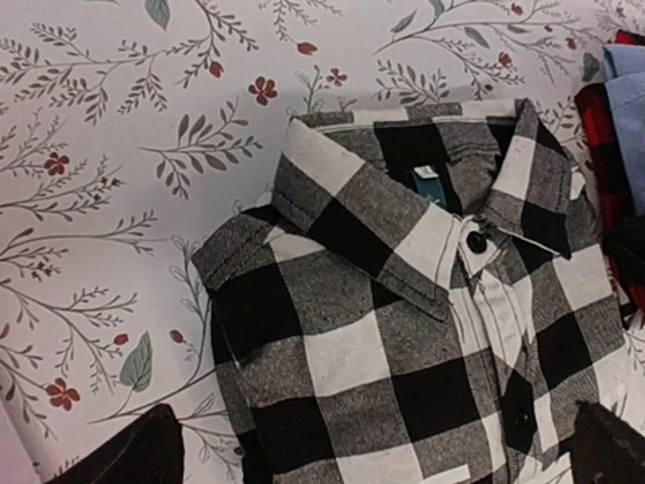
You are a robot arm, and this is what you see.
**Does the ray from the fingers go within 30 millimetres of the black-and-white checked shirt at (408, 330)? True or false?**
False

**Checking alignment with the red-and-black shirt at (606, 142): does the arm go left or right?**
Right

**Report the distance the black-and-white checked shirt at (408, 330) lies ahead of the fingertips along the gripper's heading. (in millimetres)**
About 102 millimetres

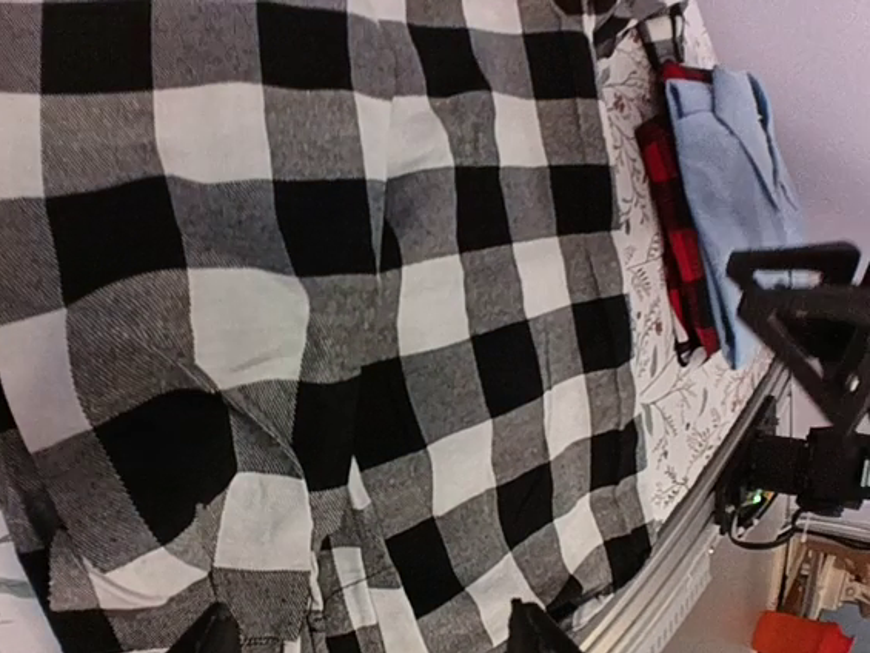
**Does the ray from the fingers go within 30 millimetres of the checked cloth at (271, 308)? True or false?**
False

**Report the distance the checked cloth lies ahead of the fingertips along the gripper's heading. (in millimetres)**
About 83 millimetres

